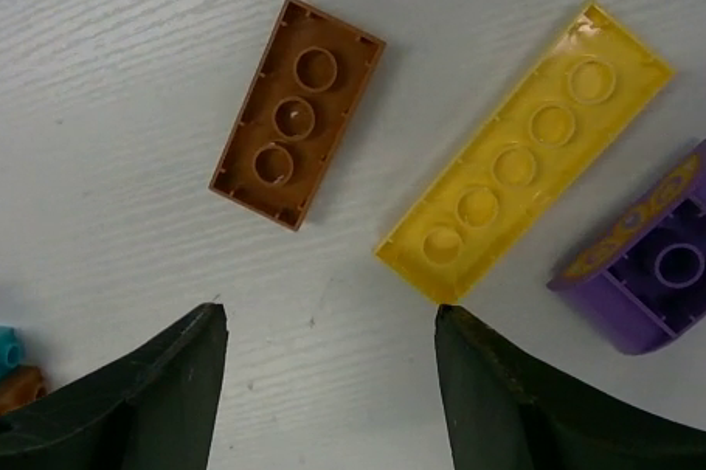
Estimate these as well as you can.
Q1. If someone wants the gripper to touch the purple brick located at (x=703, y=228), which way, right or left, should they move it in the camera's view?
A1. right

Q2. If a cursor that belongs on the purple brick located at (x=703, y=228) sat on the brown lego located at (x=318, y=64) instead, which way would it be off, left or right?
A2. left

Q3. If y counts upward from the bottom of the image, does min(y of the brown lego located at (x=318, y=64), y of the purple brick located at (x=703, y=228)) equal the y of the brown lego located at (x=318, y=64)?
A3. no

